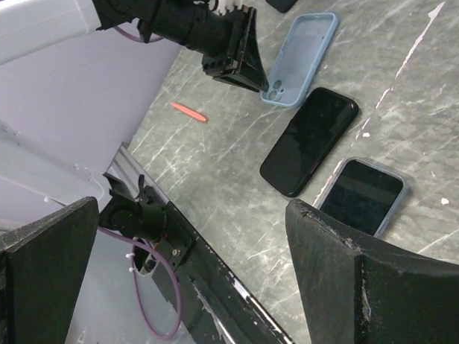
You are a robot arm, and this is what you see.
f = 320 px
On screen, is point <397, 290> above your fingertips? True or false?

False.

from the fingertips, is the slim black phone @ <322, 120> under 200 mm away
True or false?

False.

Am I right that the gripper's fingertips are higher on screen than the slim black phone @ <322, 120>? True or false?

False.

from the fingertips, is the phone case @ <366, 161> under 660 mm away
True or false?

True.

